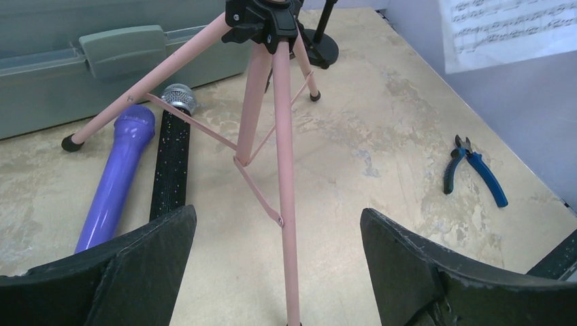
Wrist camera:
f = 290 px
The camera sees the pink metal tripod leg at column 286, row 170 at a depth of 250 millimetres.
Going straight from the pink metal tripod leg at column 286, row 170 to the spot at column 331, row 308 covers 208 millimetres.
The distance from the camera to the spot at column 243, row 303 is 336 millimetres.
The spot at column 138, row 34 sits 340 millimetres from the camera.
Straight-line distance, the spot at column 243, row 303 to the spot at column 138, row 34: 335 millimetres.
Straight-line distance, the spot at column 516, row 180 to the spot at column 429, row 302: 639 millimetres.
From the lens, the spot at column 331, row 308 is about 356 millimetres away.
